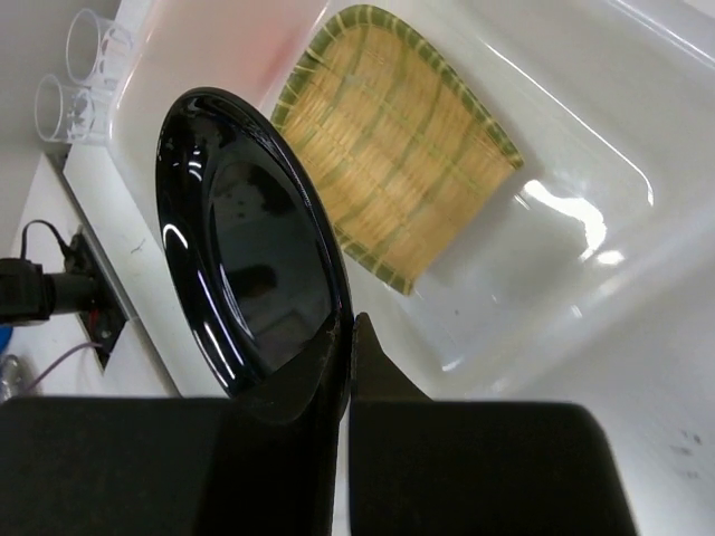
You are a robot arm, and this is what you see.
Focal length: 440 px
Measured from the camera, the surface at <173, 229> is 217 mm away.
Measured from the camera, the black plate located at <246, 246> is 196 mm away.
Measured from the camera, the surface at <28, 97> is 695 mm away.
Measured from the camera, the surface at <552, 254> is 294 mm away.
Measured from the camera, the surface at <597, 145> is 276 mm away.
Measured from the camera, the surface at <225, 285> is 215 mm away.
